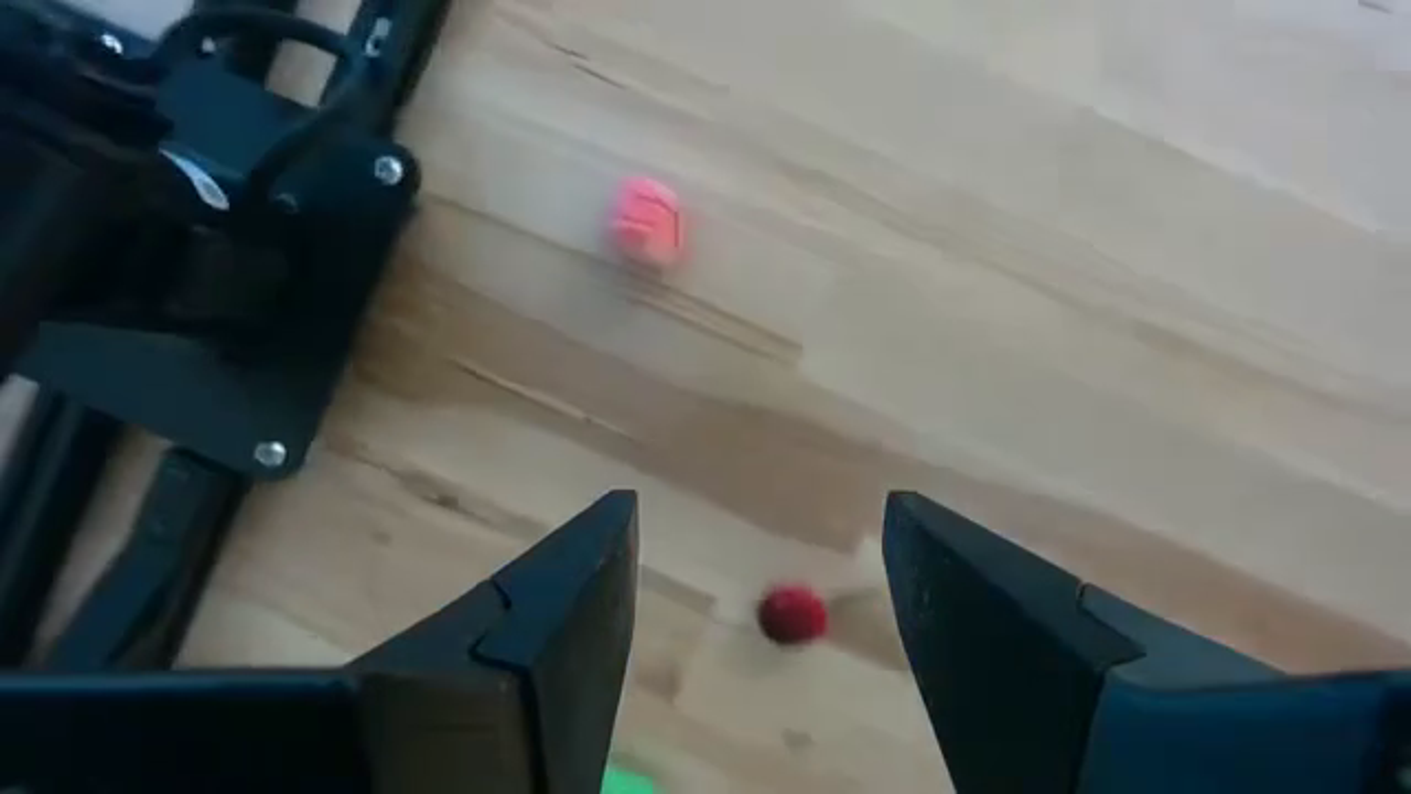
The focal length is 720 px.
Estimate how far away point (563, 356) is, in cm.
28.5
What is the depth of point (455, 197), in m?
0.279
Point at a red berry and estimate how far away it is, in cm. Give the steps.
Location: (792, 614)
Endpoints: (757, 614), (827, 614)
Size in pixels = 827 - 757 = 70 px
Physical size ≈ 2.7 cm
Distance = focal length · physical size / size in pixels = 720 · 2.7 / 70 = 27.8 cm
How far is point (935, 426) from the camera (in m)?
0.280
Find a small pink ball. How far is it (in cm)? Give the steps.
Location: (647, 217)
Endpoints: (645, 177), (645, 270)
Size in pixels = 270 - 177 = 93 px
Physical size ≈ 3.6 cm
Distance = focal length · physical size / size in pixels = 720 · 3.6 / 93 = 27.9 cm
